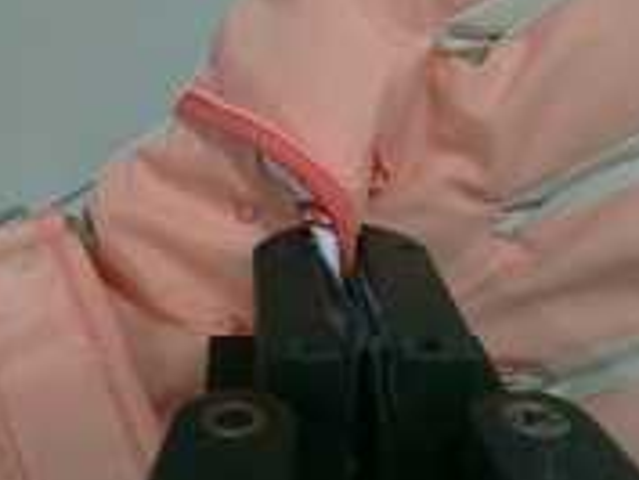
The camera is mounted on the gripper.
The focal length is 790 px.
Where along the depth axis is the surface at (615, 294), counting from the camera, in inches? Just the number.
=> 4.8
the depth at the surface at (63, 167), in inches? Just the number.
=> 11.7
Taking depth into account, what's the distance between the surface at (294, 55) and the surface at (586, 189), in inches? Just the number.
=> 1.9
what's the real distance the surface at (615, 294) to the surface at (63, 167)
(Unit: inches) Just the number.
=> 9.0
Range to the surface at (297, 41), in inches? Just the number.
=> 4.6
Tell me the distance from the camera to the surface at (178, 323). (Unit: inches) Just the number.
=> 4.6
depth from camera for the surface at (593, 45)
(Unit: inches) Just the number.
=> 4.7
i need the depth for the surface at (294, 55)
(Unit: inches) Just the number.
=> 4.6
